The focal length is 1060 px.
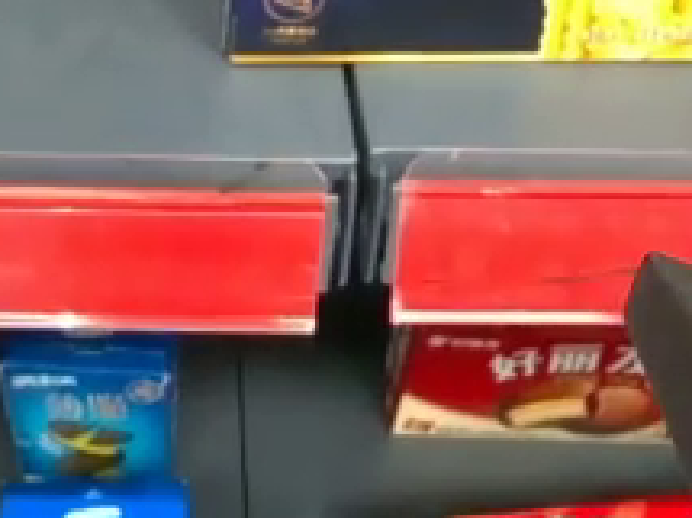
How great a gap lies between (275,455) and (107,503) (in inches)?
7.45

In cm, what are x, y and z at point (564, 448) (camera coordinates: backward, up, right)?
(-71.7, -12.6, 14.0)

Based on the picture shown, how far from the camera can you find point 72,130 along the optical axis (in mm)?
278

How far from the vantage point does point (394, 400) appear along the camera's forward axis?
27.56 inches

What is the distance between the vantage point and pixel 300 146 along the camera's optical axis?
0.283 meters

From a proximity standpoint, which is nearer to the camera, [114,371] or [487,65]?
[487,65]

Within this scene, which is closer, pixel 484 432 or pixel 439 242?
pixel 439 242

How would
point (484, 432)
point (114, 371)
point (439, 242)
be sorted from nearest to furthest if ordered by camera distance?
point (439, 242)
point (114, 371)
point (484, 432)

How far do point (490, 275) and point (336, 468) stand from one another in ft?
1.371

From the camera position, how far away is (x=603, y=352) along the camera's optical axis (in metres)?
0.667

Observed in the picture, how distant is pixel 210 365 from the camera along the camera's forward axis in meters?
0.726

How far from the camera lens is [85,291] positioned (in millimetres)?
278

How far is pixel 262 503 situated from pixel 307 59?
1.374 feet

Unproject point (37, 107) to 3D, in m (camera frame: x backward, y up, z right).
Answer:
(-0.283, 0.042, -0.086)

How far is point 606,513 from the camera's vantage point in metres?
0.566

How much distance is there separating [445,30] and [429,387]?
413mm

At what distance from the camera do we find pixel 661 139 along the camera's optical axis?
0.298m

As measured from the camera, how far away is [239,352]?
2.393 feet

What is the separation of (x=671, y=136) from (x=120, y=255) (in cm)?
15.0

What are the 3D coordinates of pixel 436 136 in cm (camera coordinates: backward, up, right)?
(-29.1, 3.2, 2.3)

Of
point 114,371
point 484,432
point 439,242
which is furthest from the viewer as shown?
point 484,432

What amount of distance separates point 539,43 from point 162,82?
0.349ft

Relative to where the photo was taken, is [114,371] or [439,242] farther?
[114,371]
